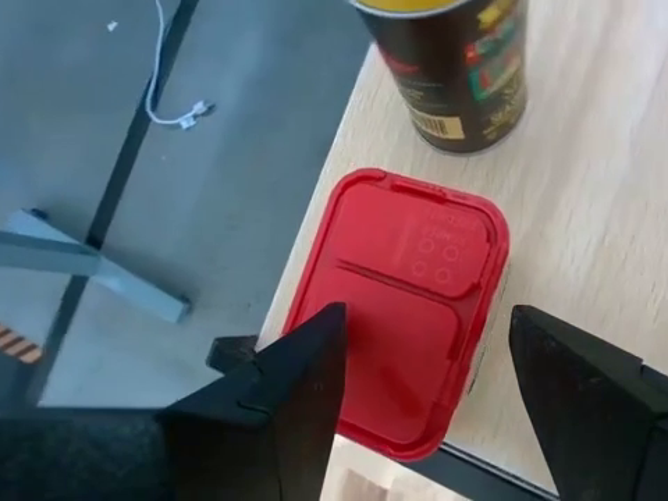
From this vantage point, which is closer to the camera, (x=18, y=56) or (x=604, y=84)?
(x=604, y=84)

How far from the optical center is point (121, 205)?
1372 millimetres

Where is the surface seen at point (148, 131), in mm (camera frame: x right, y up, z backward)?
(-535, 346, -1377)

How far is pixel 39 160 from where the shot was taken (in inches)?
60.08

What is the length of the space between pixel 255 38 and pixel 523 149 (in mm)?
1273

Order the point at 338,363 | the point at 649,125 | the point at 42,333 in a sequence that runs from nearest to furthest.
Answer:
the point at 338,363 → the point at 649,125 → the point at 42,333

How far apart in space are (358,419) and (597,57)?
167mm

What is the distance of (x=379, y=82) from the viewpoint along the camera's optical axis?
8.08 inches

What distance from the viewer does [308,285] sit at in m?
0.12

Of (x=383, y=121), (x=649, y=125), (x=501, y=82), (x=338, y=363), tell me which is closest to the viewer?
(x=338, y=363)

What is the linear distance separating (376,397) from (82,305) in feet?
4.79

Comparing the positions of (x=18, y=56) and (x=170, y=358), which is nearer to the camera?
(x=170, y=358)

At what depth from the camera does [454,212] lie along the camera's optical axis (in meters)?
0.11

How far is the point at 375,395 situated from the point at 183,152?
4.335ft

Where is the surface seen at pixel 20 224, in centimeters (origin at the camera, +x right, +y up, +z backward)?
(-92.9, 7.6, -144.2)

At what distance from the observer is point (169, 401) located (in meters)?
1.21

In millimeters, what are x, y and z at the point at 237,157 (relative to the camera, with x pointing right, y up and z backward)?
(-255, 249, -1250)

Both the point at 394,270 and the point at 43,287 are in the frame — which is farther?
the point at 43,287

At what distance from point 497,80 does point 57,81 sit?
5.796 ft

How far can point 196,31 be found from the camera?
1.37 metres

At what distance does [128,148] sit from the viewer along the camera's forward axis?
1.40m

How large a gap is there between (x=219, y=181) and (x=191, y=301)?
12.94 inches

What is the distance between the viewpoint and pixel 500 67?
0.422ft
